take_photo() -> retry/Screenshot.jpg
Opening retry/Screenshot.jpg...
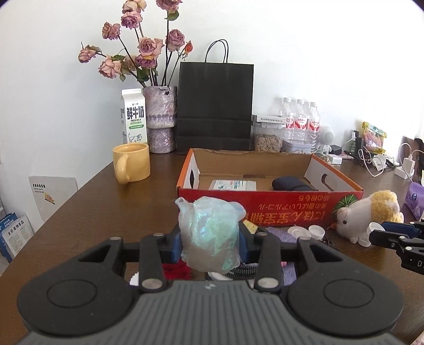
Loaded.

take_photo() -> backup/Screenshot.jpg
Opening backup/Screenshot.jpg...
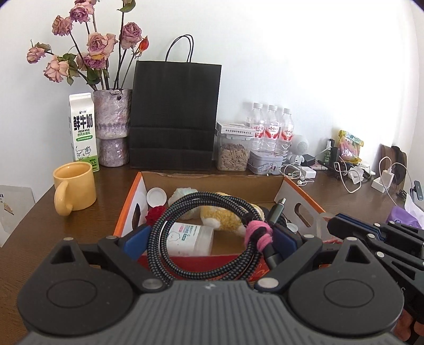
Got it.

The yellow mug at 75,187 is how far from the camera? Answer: ~324 millimetres
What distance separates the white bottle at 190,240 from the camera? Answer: ~257 millimetres
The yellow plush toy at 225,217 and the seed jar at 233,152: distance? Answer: ~349 millimetres
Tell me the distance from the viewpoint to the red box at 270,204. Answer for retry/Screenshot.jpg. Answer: ~281 millimetres
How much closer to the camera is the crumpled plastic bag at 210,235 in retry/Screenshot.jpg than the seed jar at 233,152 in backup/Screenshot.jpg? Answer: 490 millimetres
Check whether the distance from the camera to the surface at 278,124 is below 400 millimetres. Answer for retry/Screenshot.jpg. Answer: no
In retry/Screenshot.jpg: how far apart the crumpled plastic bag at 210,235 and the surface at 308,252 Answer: ~61 millimetres
